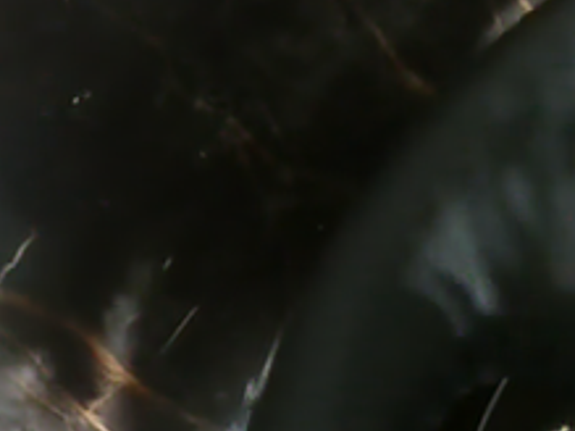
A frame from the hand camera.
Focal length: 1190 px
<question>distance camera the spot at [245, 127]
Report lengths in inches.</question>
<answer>11.3</answer>
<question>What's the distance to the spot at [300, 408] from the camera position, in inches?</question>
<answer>8.1</answer>
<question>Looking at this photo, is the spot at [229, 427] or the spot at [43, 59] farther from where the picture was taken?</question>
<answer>spot at [229, 427]</answer>
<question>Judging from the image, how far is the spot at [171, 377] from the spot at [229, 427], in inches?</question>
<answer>0.9</answer>
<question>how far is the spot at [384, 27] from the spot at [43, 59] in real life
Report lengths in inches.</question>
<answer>3.3</answer>
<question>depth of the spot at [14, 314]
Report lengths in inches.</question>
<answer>10.8</answer>
